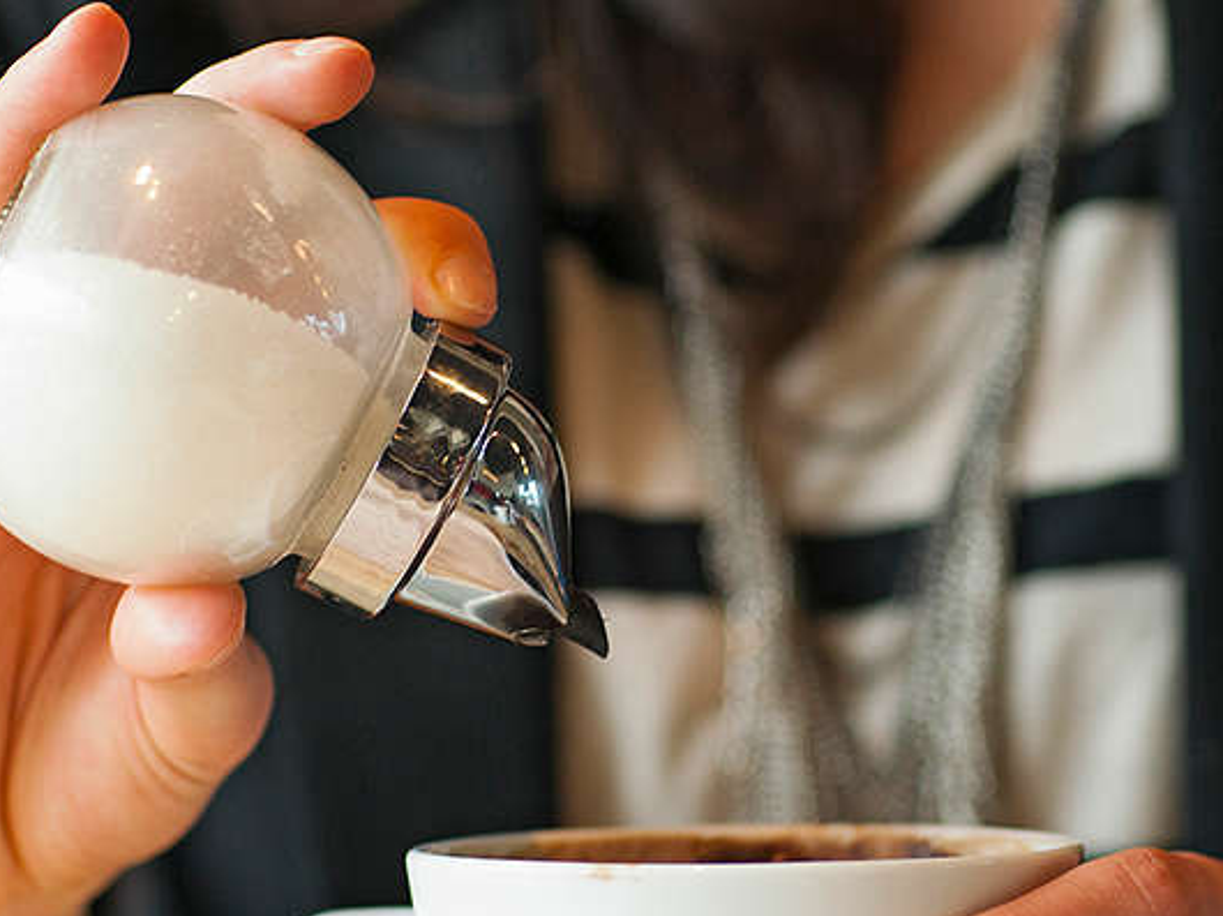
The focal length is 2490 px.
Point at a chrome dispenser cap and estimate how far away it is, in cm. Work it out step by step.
Location: (462, 508)
Edge pixels: (432, 321), (481, 631)
Apparent size = √((481 - 432)² + (631 - 321)²) = 314 px
Actual size ≈ 5.0 cm
Distance = focal length · actual size / apparent size = 2490 · 5.0 / 314 = 39.6 cm
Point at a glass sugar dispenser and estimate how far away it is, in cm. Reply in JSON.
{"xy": [245, 386], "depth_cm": 37.5}
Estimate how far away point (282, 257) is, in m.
0.377
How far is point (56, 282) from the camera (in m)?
0.367
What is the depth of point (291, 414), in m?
0.380
